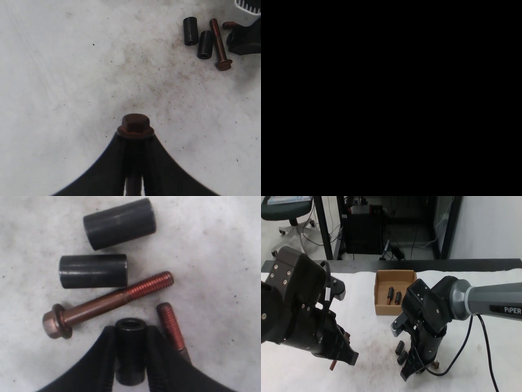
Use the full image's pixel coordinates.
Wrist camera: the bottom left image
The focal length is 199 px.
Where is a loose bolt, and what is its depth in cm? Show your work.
Position in the image: (106, 303)
Opposite edges: (45, 330), (147, 278)
Size in the image = √((147 - 45)² + (330 - 278)²) = 114 px
Actual size ≈ 6.1 cm
Depth = focal length · actual size / size in the image = 199 · 6.1 / 114 = 10.6 cm
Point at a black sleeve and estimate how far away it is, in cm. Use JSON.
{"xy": [130, 355], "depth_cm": 10.8}
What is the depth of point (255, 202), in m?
0.112
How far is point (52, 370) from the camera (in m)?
0.126
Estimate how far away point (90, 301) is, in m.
0.112
